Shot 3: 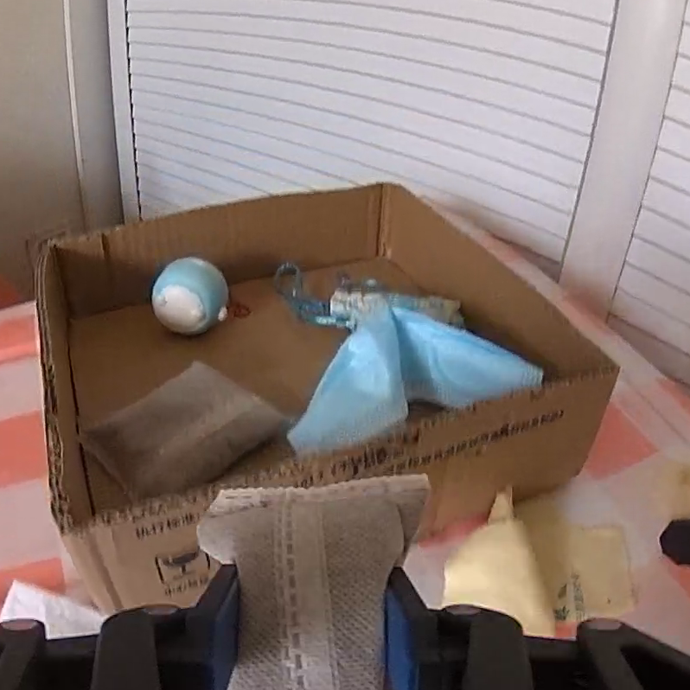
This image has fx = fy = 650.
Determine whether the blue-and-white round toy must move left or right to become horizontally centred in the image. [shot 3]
right

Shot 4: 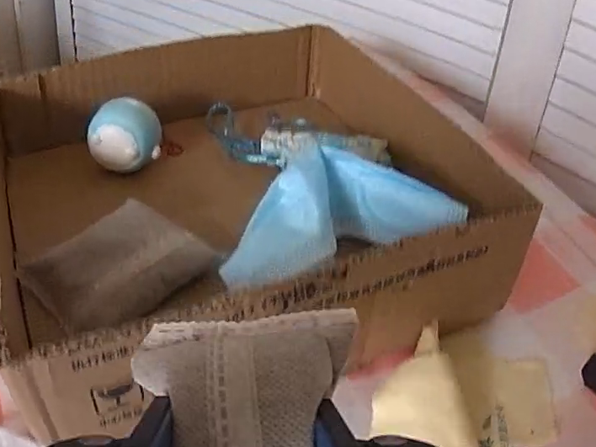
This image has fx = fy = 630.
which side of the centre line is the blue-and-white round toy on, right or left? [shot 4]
left

